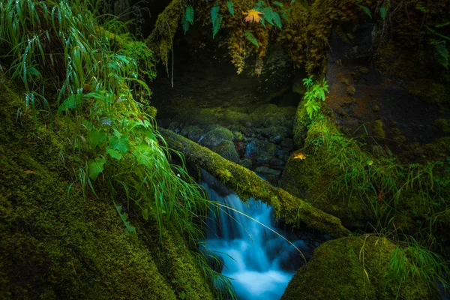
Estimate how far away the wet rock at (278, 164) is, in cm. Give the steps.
Edges: (269, 163), (284, 163)
Real size ≈ 30.7 cm
Size in pixels = 284 − 269 = 15 px
Focal length ≈ 230 px
Depth = focal length × real size / size in pixels = 230 × 30.7 / 15 = 470.7 cm
